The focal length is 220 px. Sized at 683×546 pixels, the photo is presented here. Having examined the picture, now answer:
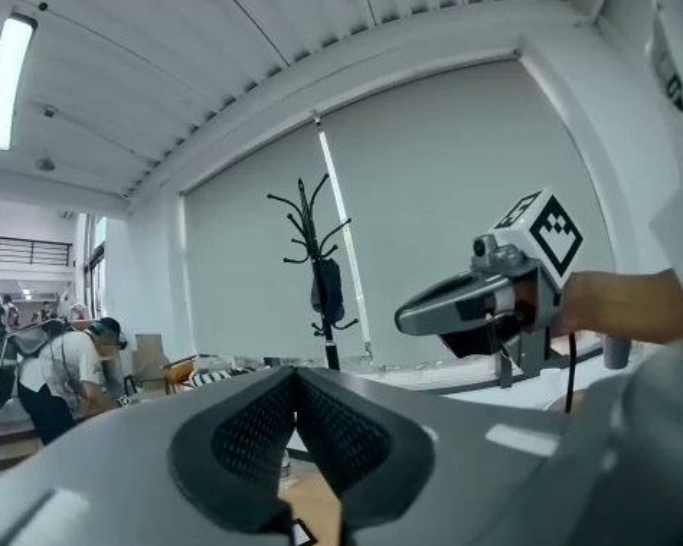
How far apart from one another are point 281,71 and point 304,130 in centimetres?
52.8

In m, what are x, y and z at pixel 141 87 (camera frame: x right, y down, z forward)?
(-1.409, -1.413, 0.859)

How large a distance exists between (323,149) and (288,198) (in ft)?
1.53

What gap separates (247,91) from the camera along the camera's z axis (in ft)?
4.45

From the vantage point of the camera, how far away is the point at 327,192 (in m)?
1.50

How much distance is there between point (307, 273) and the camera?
60.50 inches

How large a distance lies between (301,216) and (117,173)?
256.9 centimetres

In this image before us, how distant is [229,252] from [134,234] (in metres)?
1.73

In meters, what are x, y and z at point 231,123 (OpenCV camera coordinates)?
(-0.884, -1.283, 1.447)

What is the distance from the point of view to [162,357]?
176.6cm

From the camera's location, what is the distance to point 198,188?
75.33 inches

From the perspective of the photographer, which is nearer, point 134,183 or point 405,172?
point 405,172

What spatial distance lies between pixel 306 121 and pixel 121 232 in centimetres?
308.2

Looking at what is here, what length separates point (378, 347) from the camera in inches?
55.11

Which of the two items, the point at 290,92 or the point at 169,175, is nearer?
the point at 290,92

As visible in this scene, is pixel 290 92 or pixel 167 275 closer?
pixel 290 92

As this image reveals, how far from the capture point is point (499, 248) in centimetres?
21.2

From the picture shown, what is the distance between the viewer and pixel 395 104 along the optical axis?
1377mm

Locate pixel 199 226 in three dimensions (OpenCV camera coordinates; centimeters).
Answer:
(-143.0, -47.2, 188.2)

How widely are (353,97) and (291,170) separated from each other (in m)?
0.76

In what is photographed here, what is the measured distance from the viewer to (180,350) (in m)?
1.73
